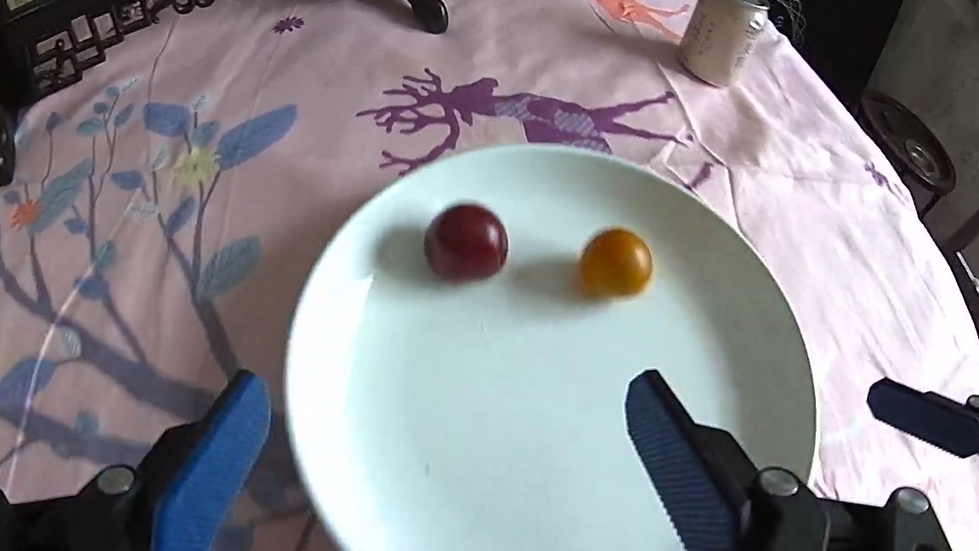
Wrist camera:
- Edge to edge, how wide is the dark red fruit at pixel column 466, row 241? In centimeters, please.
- Looks like 3.9 centimeters.
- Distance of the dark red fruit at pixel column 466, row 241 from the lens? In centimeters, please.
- Close to 23.9 centimeters.
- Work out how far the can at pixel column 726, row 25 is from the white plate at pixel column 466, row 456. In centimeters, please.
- About 38.3 centimeters apart.
